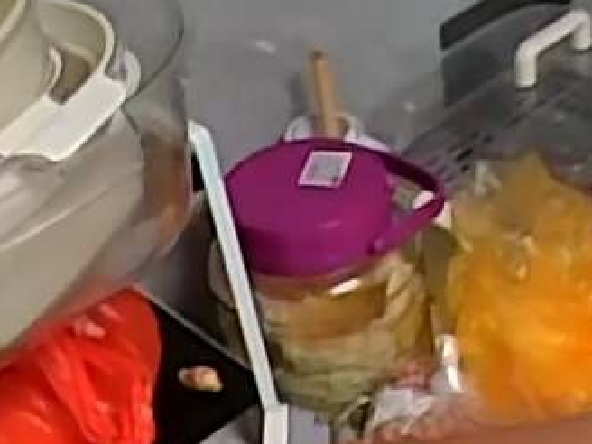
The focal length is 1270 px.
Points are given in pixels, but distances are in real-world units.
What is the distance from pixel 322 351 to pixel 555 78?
1.201ft

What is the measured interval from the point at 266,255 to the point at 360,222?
82 millimetres

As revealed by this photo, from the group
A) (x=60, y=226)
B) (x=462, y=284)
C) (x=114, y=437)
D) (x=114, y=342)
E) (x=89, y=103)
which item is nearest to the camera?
(x=60, y=226)

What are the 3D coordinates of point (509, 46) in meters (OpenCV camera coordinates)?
(0.184, -0.152, 1.119)

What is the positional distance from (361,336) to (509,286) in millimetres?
111

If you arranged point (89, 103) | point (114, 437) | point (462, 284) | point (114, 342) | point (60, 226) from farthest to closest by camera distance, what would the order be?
point (462, 284)
point (114, 342)
point (114, 437)
point (89, 103)
point (60, 226)

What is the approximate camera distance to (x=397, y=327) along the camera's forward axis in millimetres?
894

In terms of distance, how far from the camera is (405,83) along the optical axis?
3.762 ft

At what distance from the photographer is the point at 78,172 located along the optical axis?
55.5cm

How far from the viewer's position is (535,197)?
0.871 metres

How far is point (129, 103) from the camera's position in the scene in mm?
571

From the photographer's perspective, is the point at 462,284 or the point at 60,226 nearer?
the point at 60,226

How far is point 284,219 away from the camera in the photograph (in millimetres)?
850

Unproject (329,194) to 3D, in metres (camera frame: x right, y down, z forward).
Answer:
(0.023, -0.019, 0.879)

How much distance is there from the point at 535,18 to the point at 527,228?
0.322 meters

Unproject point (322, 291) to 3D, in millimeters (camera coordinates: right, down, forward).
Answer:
(18, 48, 874)

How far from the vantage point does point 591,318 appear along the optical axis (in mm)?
854

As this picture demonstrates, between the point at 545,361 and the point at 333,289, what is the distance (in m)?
0.150

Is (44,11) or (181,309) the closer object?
(44,11)

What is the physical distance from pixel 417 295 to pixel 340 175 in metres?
0.100

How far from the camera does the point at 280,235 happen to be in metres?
0.847

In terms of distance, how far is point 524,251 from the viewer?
2.748 ft
